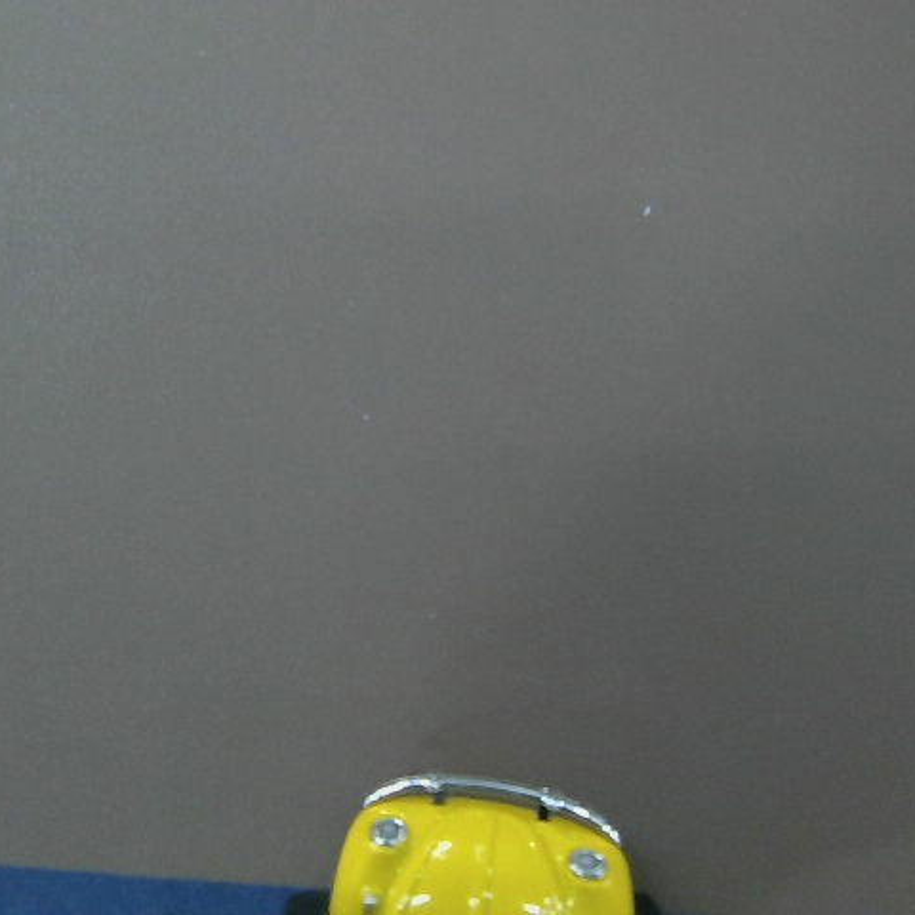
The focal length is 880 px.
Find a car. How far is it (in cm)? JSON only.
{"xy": [437, 843], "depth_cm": 13.5}
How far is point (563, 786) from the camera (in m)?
0.163
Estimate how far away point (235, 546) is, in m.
0.173
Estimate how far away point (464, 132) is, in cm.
19.0
